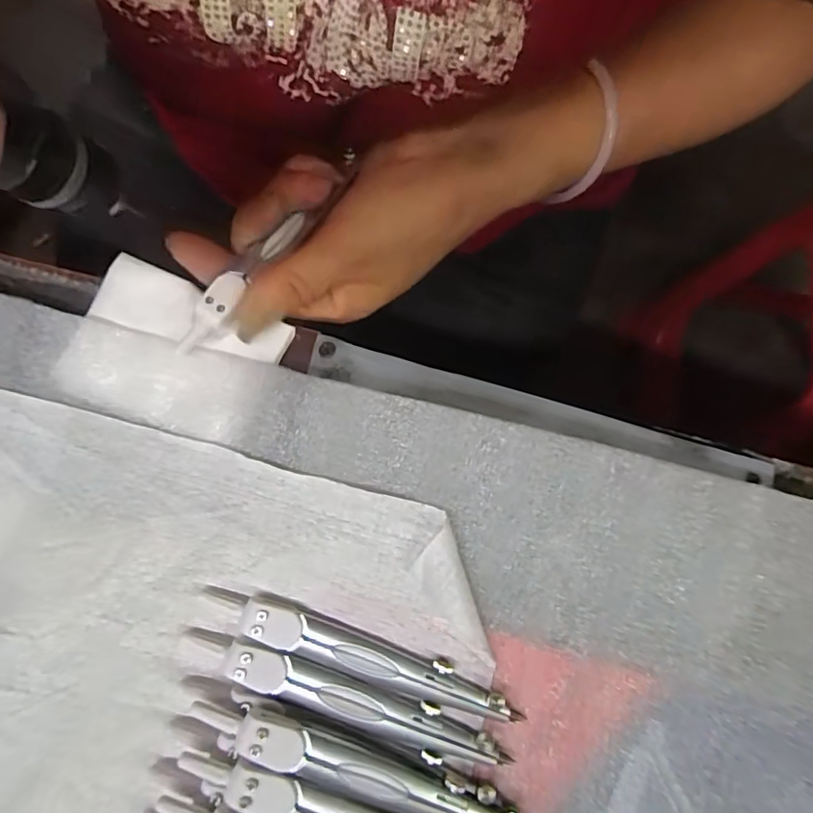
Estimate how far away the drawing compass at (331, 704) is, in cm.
20.9
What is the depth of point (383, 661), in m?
0.210
